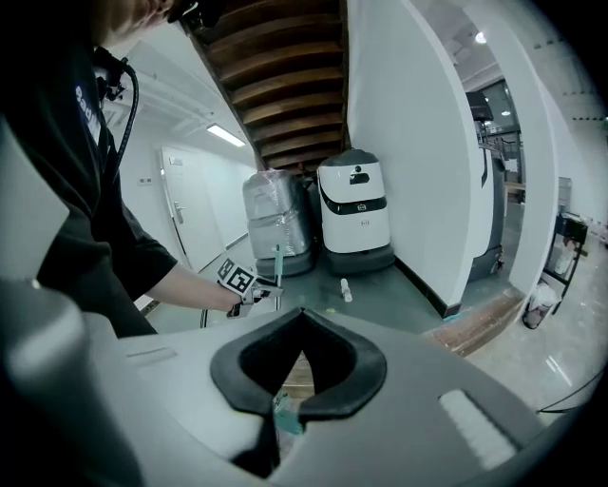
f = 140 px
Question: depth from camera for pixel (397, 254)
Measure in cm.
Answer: 119 cm.

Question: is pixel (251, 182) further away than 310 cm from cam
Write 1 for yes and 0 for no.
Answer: 0

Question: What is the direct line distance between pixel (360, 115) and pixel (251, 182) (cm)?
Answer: 142 cm.

